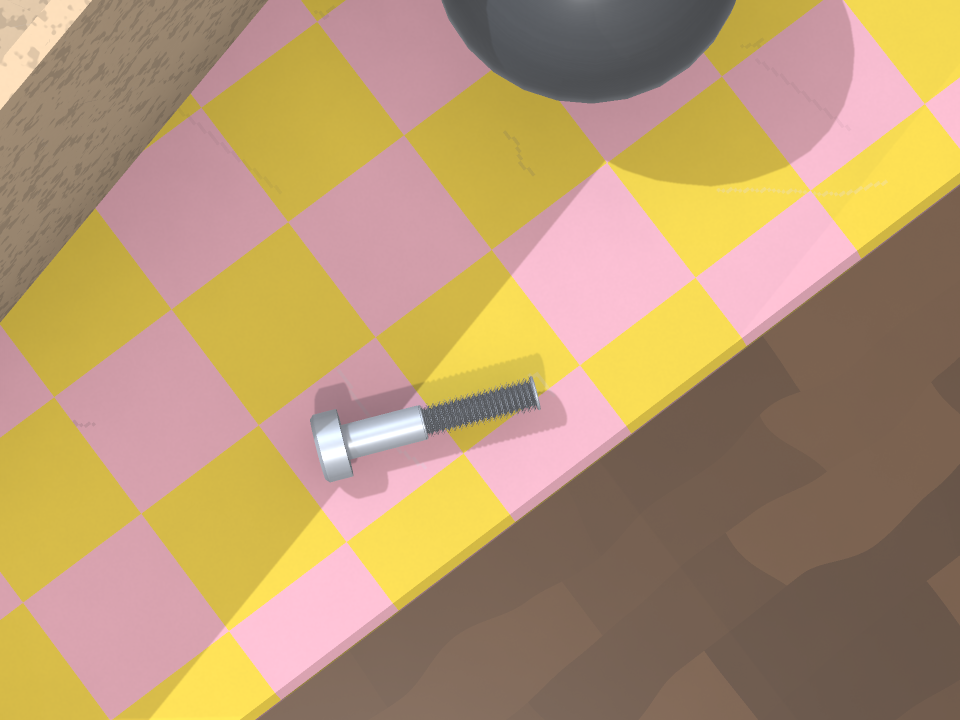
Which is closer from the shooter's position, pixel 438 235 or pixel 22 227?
pixel 22 227

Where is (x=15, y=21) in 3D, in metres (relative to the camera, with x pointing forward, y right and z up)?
(0.594, -0.103, 0.075)

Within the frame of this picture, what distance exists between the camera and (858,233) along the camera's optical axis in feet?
1.945

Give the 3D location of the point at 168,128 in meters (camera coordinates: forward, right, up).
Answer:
(0.595, -0.069, 0.051)

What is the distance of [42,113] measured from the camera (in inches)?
19.67

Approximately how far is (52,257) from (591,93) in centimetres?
12.7

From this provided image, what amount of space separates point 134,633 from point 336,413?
0.217ft

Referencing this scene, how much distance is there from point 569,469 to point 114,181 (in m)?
0.119

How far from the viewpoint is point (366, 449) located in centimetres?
57.8

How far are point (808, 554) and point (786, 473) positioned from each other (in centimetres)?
3.8

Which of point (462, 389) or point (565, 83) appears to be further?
point (462, 389)

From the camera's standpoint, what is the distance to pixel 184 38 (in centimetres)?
55.5

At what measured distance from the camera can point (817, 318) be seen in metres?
1.231

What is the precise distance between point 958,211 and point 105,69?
2.548ft

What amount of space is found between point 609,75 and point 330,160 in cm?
7.6

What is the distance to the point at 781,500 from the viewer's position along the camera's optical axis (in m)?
1.224

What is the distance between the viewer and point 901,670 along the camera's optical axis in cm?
121.7

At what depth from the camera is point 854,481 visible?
48.23 inches

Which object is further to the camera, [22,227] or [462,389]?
[462,389]

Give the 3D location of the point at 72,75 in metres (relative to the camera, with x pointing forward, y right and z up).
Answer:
(0.499, -0.076, 0.053)

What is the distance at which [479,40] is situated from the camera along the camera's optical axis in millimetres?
554
